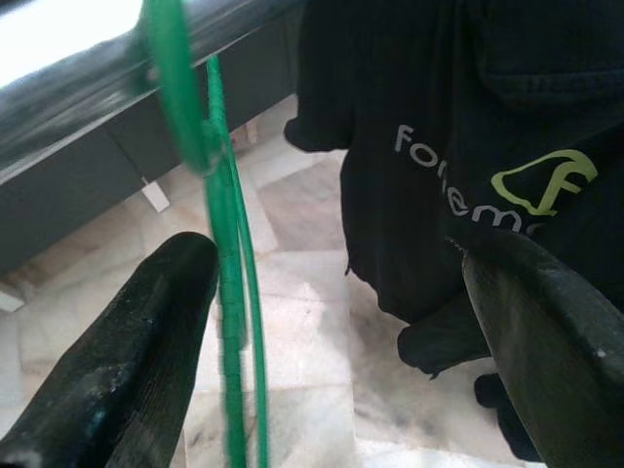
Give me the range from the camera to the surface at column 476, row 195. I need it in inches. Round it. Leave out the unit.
11
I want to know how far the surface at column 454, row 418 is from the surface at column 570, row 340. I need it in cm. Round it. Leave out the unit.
77
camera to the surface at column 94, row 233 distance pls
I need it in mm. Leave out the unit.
944
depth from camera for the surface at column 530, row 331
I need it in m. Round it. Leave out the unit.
0.07
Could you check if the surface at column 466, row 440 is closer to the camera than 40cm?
no
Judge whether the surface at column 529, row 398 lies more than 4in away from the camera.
no
